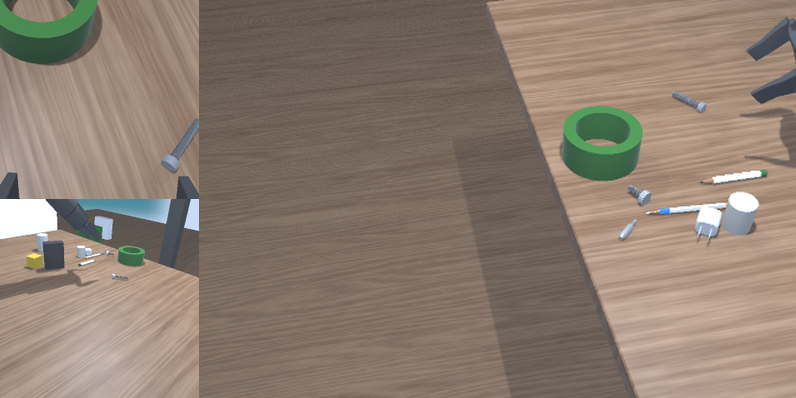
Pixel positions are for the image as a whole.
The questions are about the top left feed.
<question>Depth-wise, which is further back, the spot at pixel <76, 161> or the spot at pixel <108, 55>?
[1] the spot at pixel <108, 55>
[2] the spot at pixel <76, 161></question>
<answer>[1]</answer>
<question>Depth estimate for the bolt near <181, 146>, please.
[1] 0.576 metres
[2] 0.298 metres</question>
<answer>[2]</answer>
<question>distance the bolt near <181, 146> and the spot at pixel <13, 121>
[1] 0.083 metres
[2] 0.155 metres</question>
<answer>[2]</answer>
